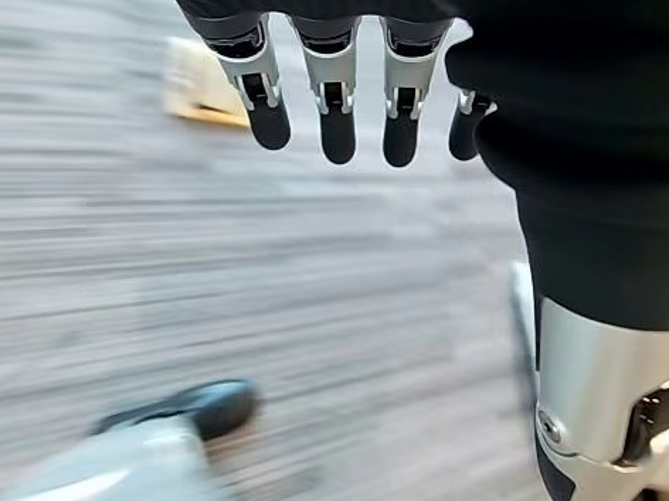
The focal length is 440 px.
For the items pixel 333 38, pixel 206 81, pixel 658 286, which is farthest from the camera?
pixel 206 81

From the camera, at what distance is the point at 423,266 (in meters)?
0.730

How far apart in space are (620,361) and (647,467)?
0.023 m

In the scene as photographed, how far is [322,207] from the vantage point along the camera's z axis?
0.683 m

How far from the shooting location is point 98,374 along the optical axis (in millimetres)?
558

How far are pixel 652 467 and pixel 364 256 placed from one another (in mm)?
630

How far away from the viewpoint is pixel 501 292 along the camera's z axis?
2.564ft

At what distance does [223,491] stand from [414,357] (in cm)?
32.4

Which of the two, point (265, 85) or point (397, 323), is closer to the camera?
point (265, 85)

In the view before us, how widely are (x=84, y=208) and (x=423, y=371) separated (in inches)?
20.82

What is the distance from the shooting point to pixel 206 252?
618 mm

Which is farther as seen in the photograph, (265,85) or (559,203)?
(265,85)

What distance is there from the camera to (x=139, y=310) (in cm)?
58.1

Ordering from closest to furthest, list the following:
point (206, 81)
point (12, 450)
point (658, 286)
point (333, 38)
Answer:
1. point (658, 286)
2. point (333, 38)
3. point (12, 450)
4. point (206, 81)

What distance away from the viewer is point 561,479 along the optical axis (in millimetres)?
76

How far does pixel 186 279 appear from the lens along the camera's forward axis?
605 millimetres

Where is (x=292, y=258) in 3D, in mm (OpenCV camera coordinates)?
(-61, 12, 658)

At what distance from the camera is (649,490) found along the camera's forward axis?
32.01 inches

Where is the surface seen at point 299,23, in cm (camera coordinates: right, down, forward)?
(-0.9, -6.0, 11.8)

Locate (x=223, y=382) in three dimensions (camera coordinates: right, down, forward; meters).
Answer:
(-0.145, 0.175, 0.599)

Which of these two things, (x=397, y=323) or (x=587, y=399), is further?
(x=397, y=323)

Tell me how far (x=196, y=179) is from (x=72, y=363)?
0.270 meters

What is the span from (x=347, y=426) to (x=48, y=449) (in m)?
0.363
